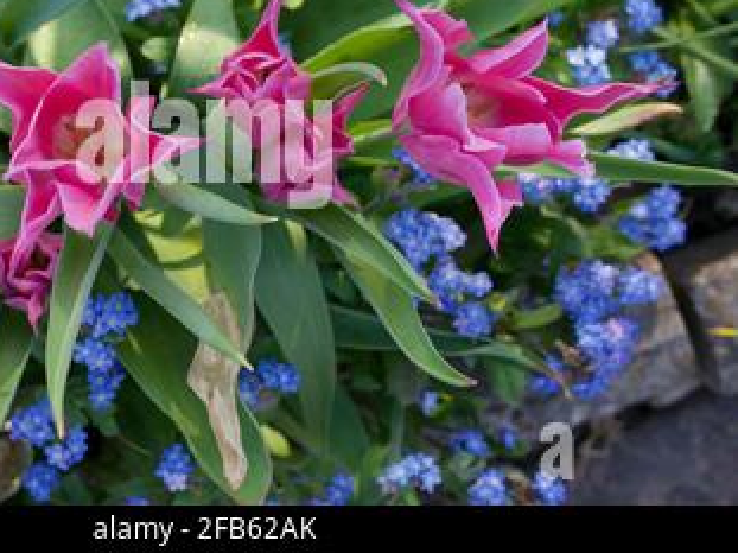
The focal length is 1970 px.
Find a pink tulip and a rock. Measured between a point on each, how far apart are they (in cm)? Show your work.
Pink tulip: pixel (492, 112), depth: about 67.0 cm
Rock: pixel (641, 378), depth: about 92.9 cm
Difference in the image plane: about 16.0 cm
Depth difference = 92.9 - 67.0 = 25.9 cm
Distance = sqrt(difference in the image plane^2 + depth difference^2) = sqrt(16.0^2 + 25.9^2) = 30.4 cm
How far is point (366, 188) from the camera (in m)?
0.782
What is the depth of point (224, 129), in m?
0.677
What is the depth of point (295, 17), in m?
0.824
